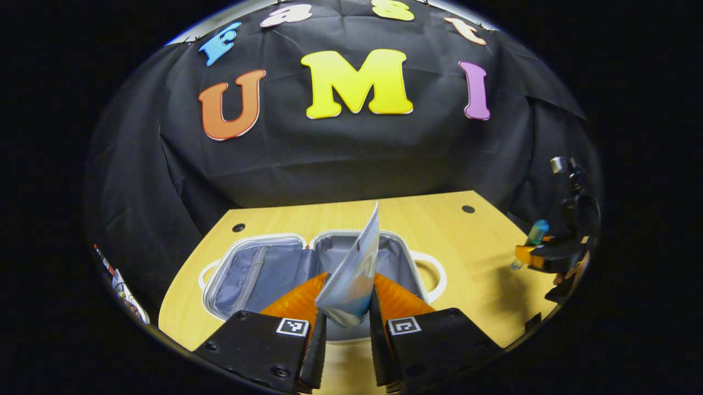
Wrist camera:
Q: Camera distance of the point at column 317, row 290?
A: 10.8 cm.
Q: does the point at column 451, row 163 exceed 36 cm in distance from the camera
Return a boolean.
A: True
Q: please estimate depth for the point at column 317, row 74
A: The point at column 317, row 74 sits about 40.0 cm away.
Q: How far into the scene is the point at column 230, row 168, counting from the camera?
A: Somewhere near 53.2 cm.
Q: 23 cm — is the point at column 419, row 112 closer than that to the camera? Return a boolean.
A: False
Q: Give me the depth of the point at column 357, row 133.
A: Estimated at 50.8 cm.
